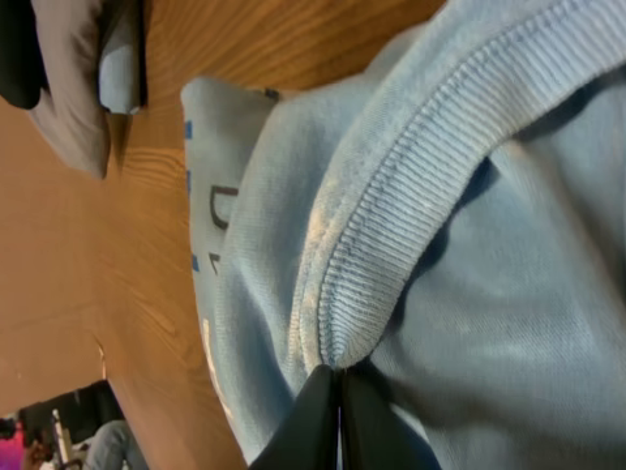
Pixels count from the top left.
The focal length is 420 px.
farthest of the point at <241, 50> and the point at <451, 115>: The point at <241, 50>
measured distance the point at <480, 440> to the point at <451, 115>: 0.070 m
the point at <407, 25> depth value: 0.138 m
